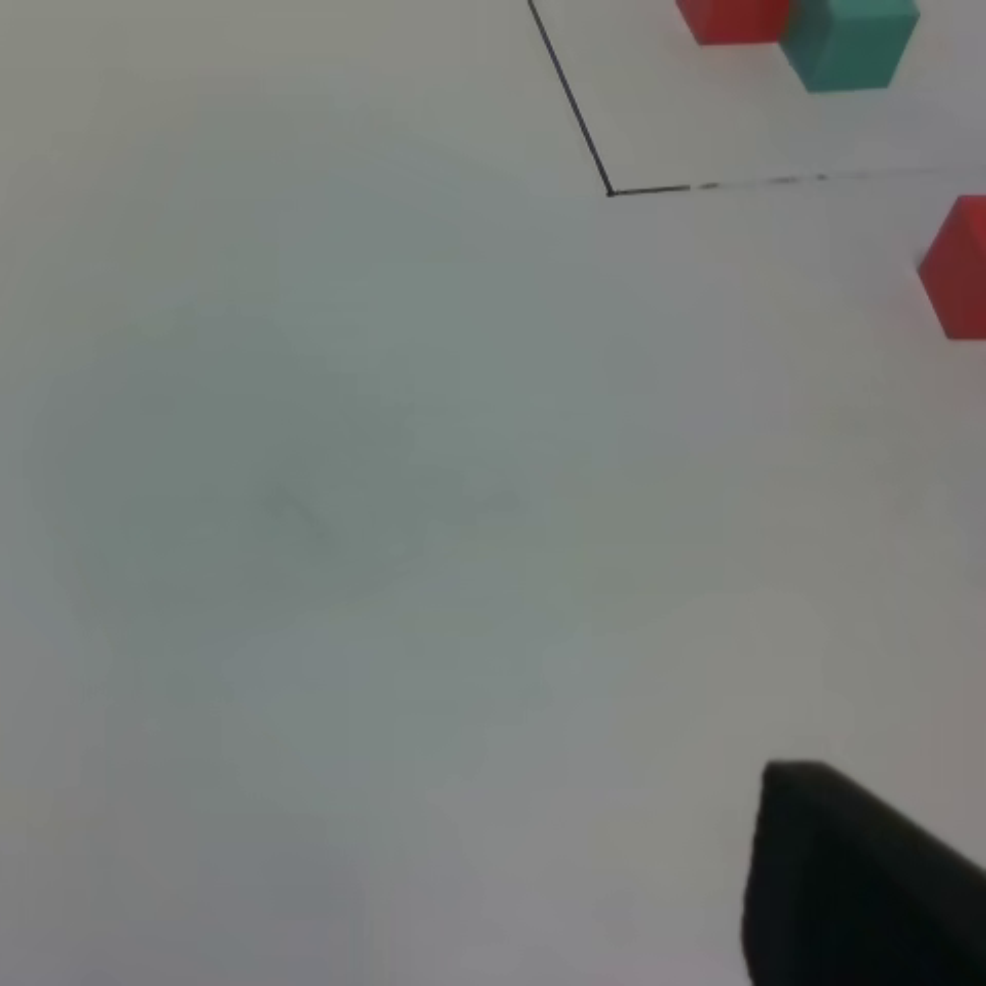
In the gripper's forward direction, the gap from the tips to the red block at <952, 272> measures 368 mm.
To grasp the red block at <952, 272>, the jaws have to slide right.
